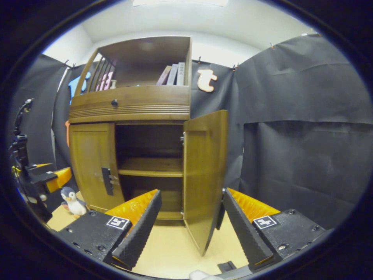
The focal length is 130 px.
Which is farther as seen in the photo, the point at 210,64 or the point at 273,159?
the point at 210,64

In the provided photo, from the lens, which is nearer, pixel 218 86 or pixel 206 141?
pixel 206 141

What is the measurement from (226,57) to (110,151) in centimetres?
149.5

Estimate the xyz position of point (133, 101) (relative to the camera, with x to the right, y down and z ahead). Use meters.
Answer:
(-0.194, -0.162, 0.404)

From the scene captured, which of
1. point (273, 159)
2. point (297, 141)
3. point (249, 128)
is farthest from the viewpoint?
point (249, 128)

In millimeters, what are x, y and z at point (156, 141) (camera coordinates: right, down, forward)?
(-200, 10, 804)

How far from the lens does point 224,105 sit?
1.063m

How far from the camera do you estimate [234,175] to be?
1.093 m

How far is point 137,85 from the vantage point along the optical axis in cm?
73.8

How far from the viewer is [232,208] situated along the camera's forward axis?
0.104m

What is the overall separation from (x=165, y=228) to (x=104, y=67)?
119.0 centimetres

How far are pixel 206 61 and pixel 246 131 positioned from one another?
2.931ft

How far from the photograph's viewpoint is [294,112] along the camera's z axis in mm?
492

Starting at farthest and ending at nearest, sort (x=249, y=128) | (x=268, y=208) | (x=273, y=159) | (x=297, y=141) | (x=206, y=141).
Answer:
1. (x=249, y=128)
2. (x=273, y=159)
3. (x=297, y=141)
4. (x=206, y=141)
5. (x=268, y=208)

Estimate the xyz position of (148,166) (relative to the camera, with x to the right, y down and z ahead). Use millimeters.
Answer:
(-183, 138, 558)

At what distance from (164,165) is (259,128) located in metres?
0.734

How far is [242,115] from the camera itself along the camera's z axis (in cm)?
102.3

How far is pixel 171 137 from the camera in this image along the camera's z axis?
0.817 meters

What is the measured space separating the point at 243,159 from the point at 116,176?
1.030m

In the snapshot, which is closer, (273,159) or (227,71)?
(273,159)

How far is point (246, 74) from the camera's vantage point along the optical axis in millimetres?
899

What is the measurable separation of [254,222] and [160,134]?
785 millimetres

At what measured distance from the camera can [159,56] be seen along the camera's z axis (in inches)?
25.22
